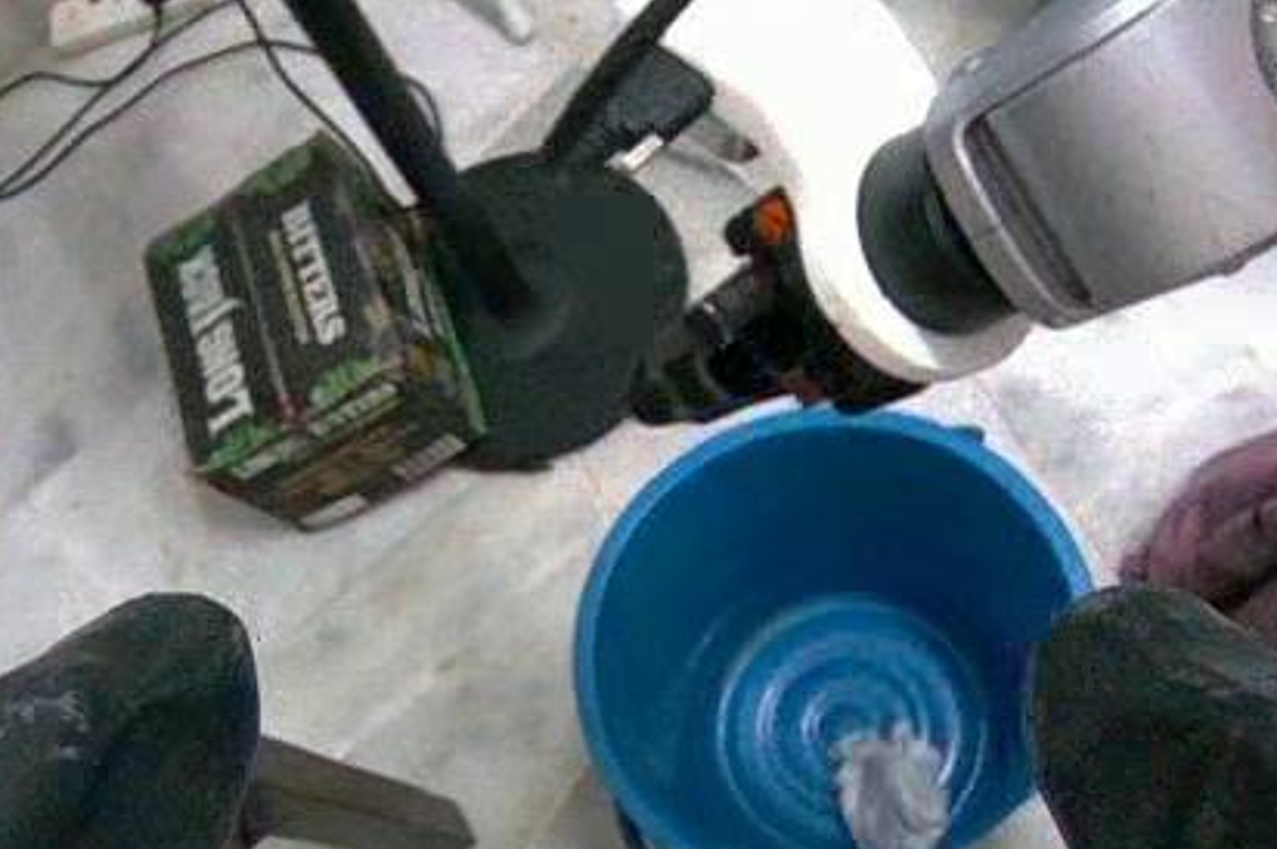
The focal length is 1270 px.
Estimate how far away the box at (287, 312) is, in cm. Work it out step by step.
True size ~ 25.5 cm
Edge pixels: (229, 196), (380, 498)
Size in the image = sqrt((380 - 229)**2 + (498 - 196)**2) = 338 px
Depth = focal length * true size / size in the image = 1270 * 25.5 / 338 = 95.8 cm
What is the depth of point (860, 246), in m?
0.278
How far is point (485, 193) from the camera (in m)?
1.041
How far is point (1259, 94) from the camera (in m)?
0.201
